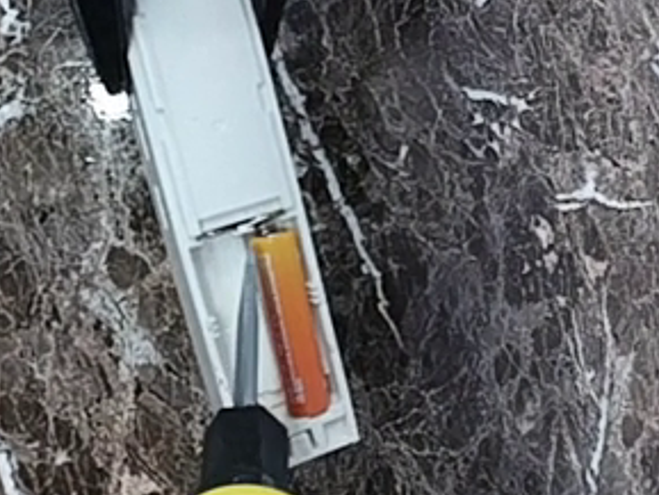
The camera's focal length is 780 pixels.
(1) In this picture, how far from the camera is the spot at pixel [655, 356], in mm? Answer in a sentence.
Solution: It's about 387 millimeters away.
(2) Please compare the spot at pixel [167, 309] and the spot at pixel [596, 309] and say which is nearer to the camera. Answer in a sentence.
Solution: That's the spot at pixel [167, 309].
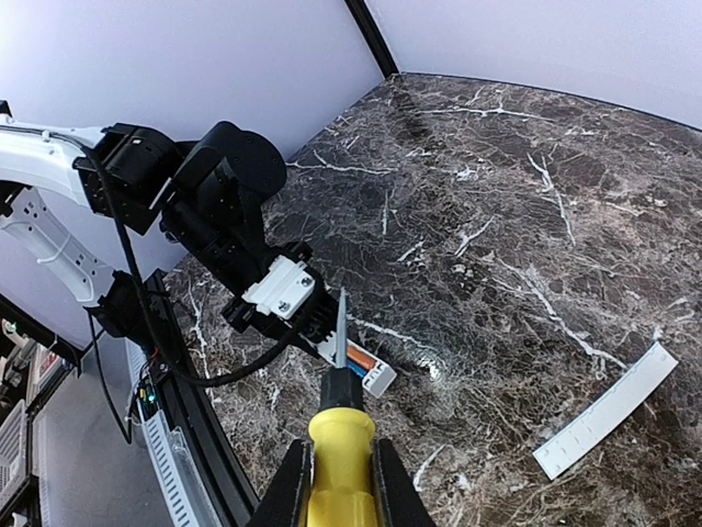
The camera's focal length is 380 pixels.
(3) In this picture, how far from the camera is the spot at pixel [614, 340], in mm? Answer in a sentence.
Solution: It's about 270 millimeters away.
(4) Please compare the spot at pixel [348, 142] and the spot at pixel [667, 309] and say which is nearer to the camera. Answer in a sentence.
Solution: That's the spot at pixel [667, 309].
